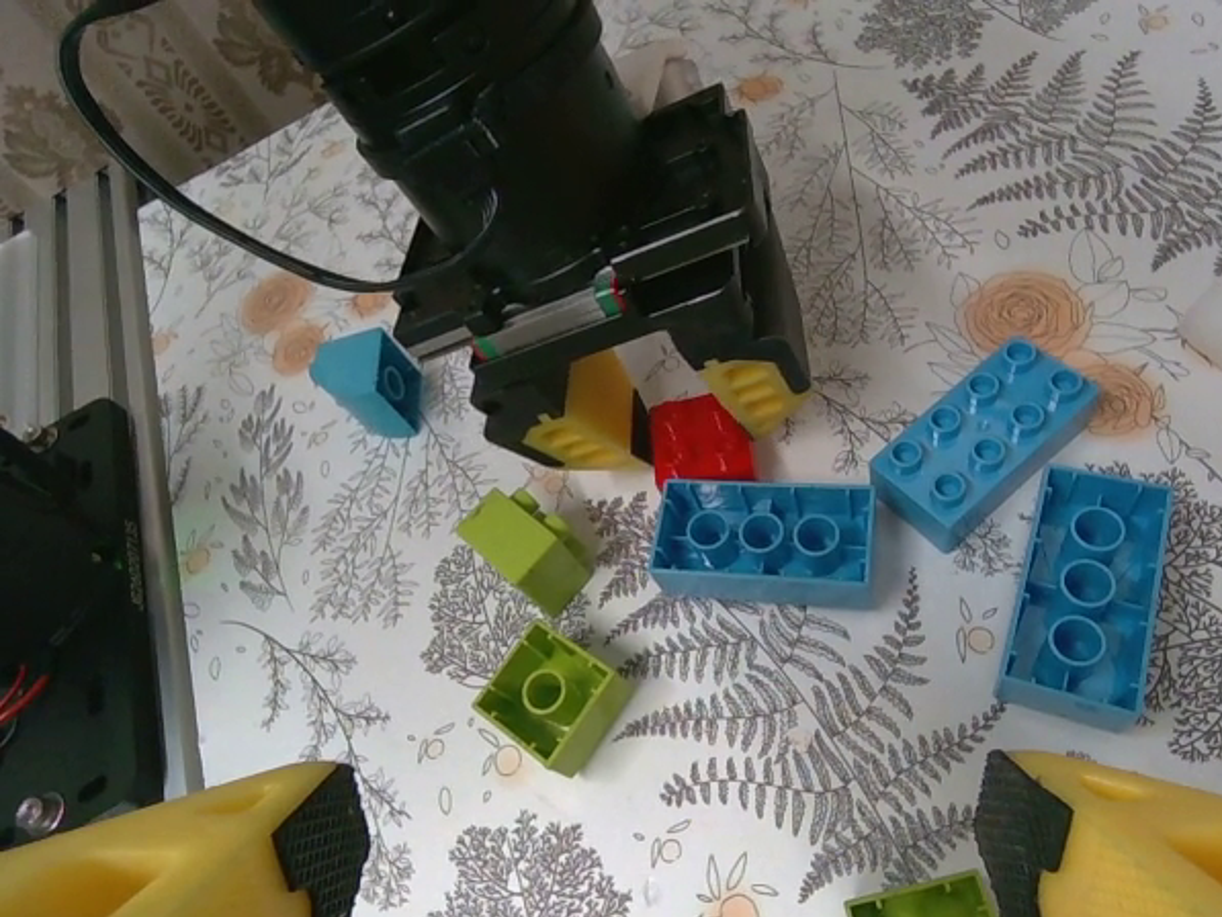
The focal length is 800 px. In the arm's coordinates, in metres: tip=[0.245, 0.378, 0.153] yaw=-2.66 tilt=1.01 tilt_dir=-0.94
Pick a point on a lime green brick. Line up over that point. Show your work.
Lime green brick: pixel (553, 696)
Where the gripper would land: (796, 894)
Error right in the image ≈ -0.064 m
Error up in the image ≈ 0.054 m
Image right, in the arm's axes = (cos(yaw), sin(yaw)) = (cos(-2.66), sin(-2.66)) = (-0.886, -0.463)
Image up, in the arm's axes = (-sin(yaw), cos(yaw)) = (0.463, -0.886)
Move = error right × image right + error up × image up = -0.064 × (-0.886, -0.463) + 0.054 × (0.463, -0.886) = (0.082, -0.018) m
New position = tip + move = (0.245, 0.378) + (0.082, -0.018) = (0.327, 0.360) m
Length of the move = √(0.082² + (-0.018)²) = 0.084 m
Lined up before the move (within 0.02 m)? 0.084 ≥ 0.02, so no
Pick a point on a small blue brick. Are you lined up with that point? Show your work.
Small blue brick: pixel (985, 439)
Where the gripper would land: (796, 894)
Error right in the image ≈ 0.070 m
Error up in the image ≈ 0.111 m
Image right, in the arm's axes = (cos(yaw), sin(yaw)) = (cos(-2.66), sin(-2.66)) = (-0.886, -0.463)
Image up, in the arm's axes = (-sin(yaw), cos(yaw)) = (0.463, -0.886)
Move = error right × image right + error up × image up = 0.070 × (-0.886, -0.463) + 0.111 × (0.463, -0.886) = (-0.011, -0.131) m
New position = tip + move = (0.245, 0.378) + (-0.011, -0.131) = (0.234, 0.247) m
Length of the move = √((-0.011)² + (-0.131)²) = 0.131 m
Lined up (within 0.02 m)? 0.131 ≥ 0.02, so no
